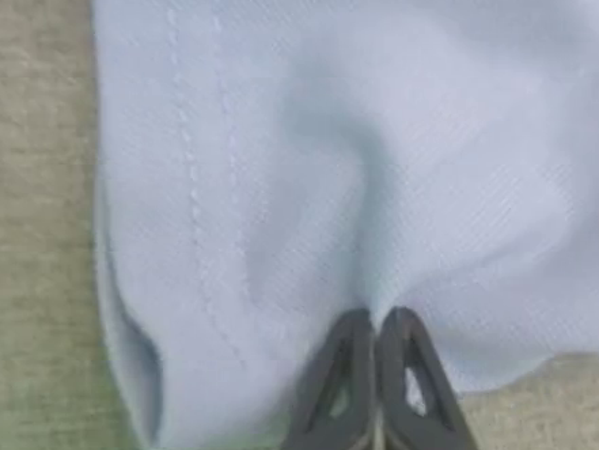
Operator: How far into the scene is the point at x=408, y=412, counting from the camera? I need it in cm.
Robot: Maybe 8.1 centimeters.
Operator: The point at x=114, y=84 is how far from the camera? I need it in cm.
Robot: The point at x=114, y=84 sits about 10.1 centimeters away.
Operator: Estimate the camera's range to the point at x=493, y=302. I need it in cm.
Robot: It's 10.6 centimeters away.
Operator: Quick one: depth of the point at x=514, y=313? I need it in cm.
Robot: Estimated at 10.6 centimeters.
